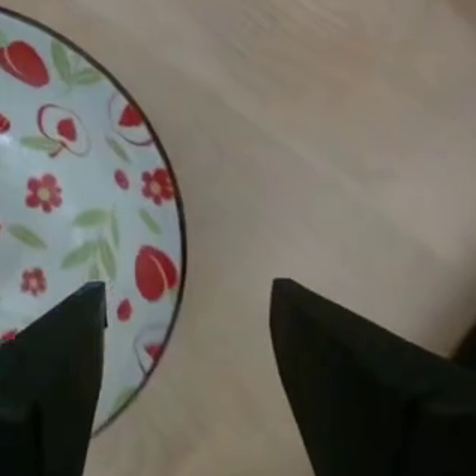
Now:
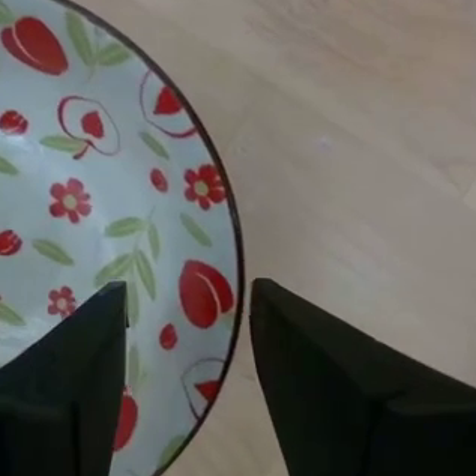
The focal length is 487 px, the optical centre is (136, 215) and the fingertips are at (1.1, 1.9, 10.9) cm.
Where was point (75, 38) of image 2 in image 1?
[57, 60]
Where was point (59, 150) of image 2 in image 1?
[36, 149]
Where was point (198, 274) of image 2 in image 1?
[151, 257]
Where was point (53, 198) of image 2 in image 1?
[29, 191]
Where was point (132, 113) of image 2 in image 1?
[101, 122]
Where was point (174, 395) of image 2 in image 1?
[128, 357]
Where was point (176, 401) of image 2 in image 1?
[128, 361]
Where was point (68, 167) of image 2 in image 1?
[43, 164]
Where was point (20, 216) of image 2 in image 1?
out of view
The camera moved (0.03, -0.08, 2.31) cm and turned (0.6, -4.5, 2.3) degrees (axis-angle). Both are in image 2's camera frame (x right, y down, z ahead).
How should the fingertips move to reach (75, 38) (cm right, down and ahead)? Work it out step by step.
Match in image 1: (57, 60)
Lens distortion: small
With the camera's turn undone = (57, 60) rotated by (-0.6, 4.5, -2.3) degrees = (90, 70)
Disparity in y = 70 - 38 = 32 px
Pixels from centre = 70 - 215 = -145 px
Depth = (focal length × move down - pixels from centre × move ahead) / disparity = (487 × (-0.08) - (-145) × 2.31) / 32 = (-38.96 - (-334.95)) / 32 = 295.99 / 32 = 9.2 cm
Right of the camera = (x - centre x) × depth / focal length = (75 - 136) × 9.2 / 487 = -1.2 cm
Down from the camera = (y - centre y) × depth / focal length = (38 - 215) × 9.2 / 487 = -3.3 cm
Offset = (right, down, depth) - fingertips = (-1.2, -3.3, 9.2) - (1.1, 1.9, 10.9) = (-2.3, -5.2, -1.7) cm
Would closing now pinch that exact spot? no
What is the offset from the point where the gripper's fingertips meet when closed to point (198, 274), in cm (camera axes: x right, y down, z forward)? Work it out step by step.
Match in image 1: (151, 257)
Lens distortion: small
With the camera's turn undone = (151, 257) rotated by (-0.6, 4.5, -2.3) degrees = (191, 261)
Disparity in y = 261 - 274 = -13 px
Pixels from centre = 261 - 215 = 46 px
Depth = (focal length × move down - pixels from centre × move ahead) / disparity = (487 × (-0.08) - 46 × 2.31) / (-13) = (-38.96 - 106.26) / (-13) = -145.22 / (-13) = 11.2 cm
Right of the camera = (x - centre x) × depth / focal length = (198 - 136) × 11.2 / 487 = 1.4 cm
Down from the camera = (y - centre y) × depth / focal length = (274 - 215) × 11.2 / 487 = 1.4 cm
Offset = (right, down, depth) - fingertips = (1.4, 1.4, 11.2) - (1.1, 1.9, 10.9) = (0.3, -0.5, 0.3) cm
Would closing now pinch that exact spot? yes
